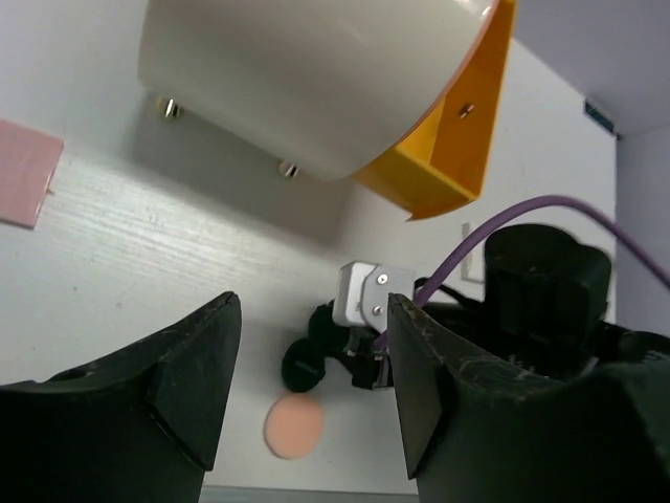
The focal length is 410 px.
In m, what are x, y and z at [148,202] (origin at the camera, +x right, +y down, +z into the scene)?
(-0.158, -0.046, 0.361)

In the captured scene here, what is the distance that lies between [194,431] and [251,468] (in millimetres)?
317

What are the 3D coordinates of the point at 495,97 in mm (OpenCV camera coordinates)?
(144, -134, 348)

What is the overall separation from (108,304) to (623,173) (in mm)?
962

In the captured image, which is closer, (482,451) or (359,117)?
(482,451)

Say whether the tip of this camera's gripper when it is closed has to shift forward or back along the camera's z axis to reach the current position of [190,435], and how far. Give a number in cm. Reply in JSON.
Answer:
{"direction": "back", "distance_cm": 5.3}

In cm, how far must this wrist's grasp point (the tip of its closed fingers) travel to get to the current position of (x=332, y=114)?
15.5

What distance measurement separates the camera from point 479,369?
7.9 cm

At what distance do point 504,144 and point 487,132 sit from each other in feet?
1.079

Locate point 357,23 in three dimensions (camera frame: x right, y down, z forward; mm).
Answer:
(16, -125, 219)

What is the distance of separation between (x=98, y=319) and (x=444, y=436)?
328 millimetres

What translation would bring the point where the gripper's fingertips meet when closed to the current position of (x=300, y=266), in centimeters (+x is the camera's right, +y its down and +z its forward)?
(-2.2, -0.5, 27.8)

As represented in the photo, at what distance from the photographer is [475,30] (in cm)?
23.4

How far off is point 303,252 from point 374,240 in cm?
9.5

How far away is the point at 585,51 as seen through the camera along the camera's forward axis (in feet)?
2.234

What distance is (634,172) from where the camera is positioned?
822 mm

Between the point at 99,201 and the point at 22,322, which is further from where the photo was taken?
the point at 99,201

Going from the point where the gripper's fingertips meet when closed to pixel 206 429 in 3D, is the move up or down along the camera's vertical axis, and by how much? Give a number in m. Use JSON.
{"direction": "down", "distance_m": 0.030}

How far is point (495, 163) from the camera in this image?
0.610 m

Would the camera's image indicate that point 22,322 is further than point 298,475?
No

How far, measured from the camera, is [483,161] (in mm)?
325

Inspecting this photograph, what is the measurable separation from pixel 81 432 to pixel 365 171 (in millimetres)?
290

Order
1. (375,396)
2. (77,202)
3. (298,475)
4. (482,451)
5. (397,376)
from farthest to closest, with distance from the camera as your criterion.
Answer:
1. (375,396)
2. (298,475)
3. (77,202)
4. (397,376)
5. (482,451)

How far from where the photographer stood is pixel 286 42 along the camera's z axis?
0.224m

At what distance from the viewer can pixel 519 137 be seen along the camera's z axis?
0.649m

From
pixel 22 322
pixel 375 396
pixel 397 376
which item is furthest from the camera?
pixel 375 396

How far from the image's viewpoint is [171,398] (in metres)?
0.085
